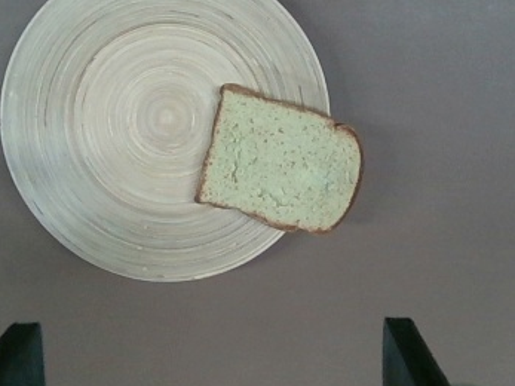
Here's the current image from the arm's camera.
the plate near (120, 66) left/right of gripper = left
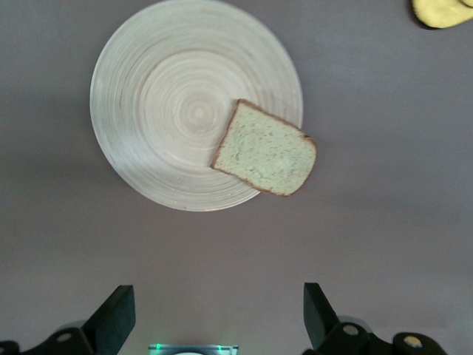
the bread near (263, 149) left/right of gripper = right
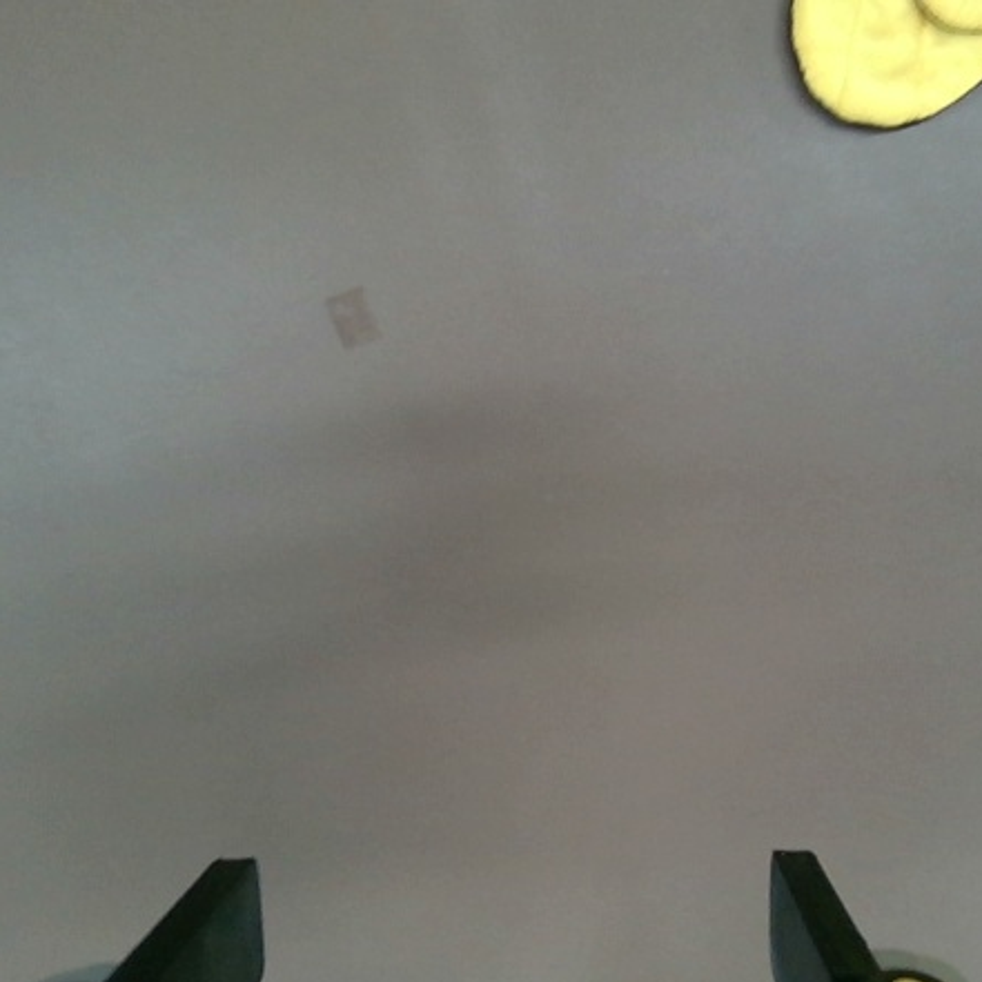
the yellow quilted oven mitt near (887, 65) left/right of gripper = right
